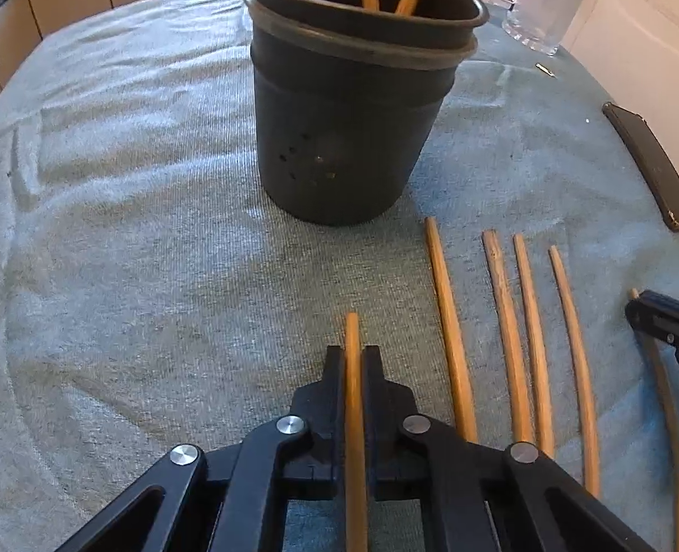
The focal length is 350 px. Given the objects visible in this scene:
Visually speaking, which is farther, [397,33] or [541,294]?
[541,294]

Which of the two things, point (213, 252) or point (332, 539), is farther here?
point (213, 252)

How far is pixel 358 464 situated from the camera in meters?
0.110

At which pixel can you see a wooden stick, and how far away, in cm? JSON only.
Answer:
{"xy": [352, 331], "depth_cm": 13.3}

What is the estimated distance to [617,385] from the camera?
134mm

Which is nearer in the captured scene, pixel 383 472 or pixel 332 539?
pixel 383 472

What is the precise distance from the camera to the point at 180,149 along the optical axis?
0.166 m

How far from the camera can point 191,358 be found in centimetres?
12.3

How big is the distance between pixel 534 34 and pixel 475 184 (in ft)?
1.004

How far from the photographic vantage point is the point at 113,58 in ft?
0.680

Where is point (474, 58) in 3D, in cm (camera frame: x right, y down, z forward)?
(12.1, -19.8, 25.0)

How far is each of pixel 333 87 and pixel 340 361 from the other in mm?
84

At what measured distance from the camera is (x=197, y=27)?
0.758ft

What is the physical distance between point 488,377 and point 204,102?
0.217m

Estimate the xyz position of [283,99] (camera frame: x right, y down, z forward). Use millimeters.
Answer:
(-18, -56, 99)

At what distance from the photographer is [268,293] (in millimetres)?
138

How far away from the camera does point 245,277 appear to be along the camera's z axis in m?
0.140

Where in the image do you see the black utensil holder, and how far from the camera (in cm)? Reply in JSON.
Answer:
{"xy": [345, 140], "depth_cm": 10.8}

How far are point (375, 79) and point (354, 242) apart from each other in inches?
3.14
